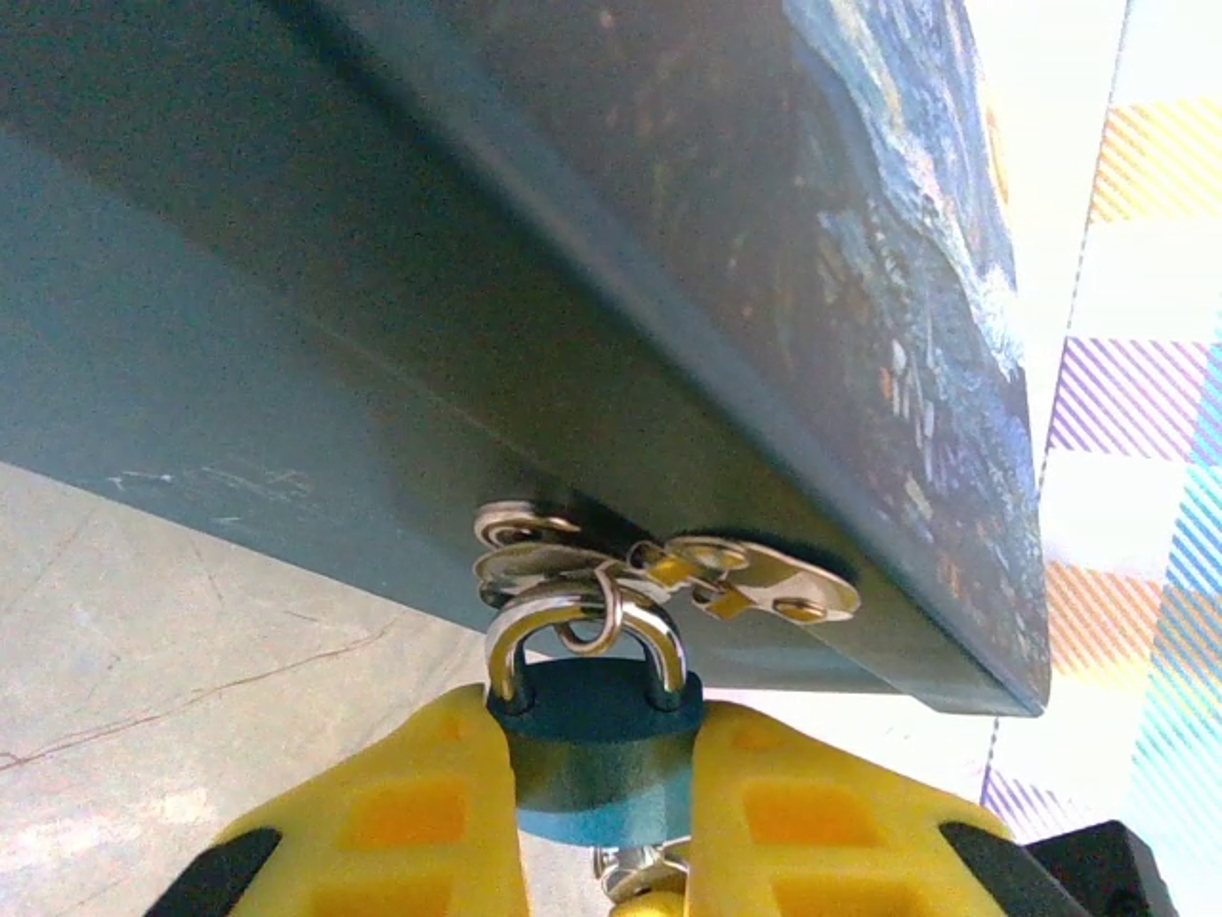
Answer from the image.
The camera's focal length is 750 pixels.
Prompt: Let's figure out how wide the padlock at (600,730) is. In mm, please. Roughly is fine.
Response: 23 millimeters.

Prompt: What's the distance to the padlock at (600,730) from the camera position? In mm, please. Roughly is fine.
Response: 80 millimeters.

